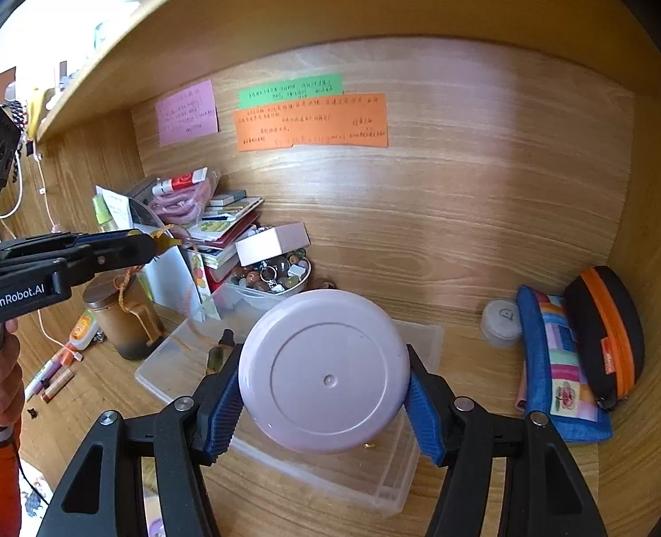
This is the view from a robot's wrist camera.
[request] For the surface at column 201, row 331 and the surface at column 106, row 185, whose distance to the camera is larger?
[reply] surface at column 106, row 185
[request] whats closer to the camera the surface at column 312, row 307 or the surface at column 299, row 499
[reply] surface at column 312, row 307
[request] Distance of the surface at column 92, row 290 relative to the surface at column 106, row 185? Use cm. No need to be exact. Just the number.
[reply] 23
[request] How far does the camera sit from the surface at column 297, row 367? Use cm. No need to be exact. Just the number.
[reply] 9
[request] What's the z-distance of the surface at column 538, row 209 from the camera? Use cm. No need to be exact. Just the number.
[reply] 24
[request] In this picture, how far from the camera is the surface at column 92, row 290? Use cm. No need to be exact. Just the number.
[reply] 26
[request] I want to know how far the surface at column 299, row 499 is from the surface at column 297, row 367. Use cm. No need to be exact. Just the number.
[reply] 18
